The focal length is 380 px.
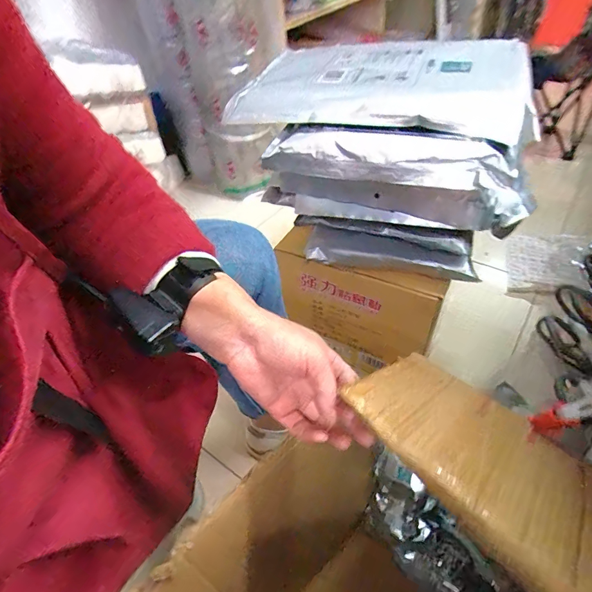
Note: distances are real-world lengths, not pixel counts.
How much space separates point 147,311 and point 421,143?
0.339 metres

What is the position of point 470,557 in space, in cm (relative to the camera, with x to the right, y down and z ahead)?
(24.6, 37.0, 54.0)

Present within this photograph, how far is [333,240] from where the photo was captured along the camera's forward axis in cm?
65.0

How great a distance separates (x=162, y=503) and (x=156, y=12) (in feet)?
4.594

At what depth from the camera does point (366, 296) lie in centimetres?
68.0

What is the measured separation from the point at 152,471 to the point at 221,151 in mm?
1201

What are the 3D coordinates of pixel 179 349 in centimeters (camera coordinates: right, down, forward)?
(-12.9, 5.8, 42.1)

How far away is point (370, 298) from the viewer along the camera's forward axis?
2.223 ft

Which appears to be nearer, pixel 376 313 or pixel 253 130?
pixel 376 313

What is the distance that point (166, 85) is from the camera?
1.364m

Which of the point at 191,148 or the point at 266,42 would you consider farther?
the point at 191,148

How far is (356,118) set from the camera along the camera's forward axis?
0.506 metres

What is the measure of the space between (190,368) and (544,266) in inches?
39.70

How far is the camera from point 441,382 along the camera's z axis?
0.373 meters

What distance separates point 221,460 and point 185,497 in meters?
0.260

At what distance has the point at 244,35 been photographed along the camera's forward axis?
115.5 centimetres

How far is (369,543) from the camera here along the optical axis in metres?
0.586

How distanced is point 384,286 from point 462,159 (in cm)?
25.7

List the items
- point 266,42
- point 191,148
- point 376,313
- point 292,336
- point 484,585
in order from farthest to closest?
point 191,148
point 266,42
point 376,313
point 484,585
point 292,336

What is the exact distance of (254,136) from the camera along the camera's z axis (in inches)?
51.07

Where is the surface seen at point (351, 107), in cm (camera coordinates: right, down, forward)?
(7.5, -25.3, 51.4)

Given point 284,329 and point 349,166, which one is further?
point 349,166

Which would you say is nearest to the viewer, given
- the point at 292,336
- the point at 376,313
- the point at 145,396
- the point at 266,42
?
the point at 292,336
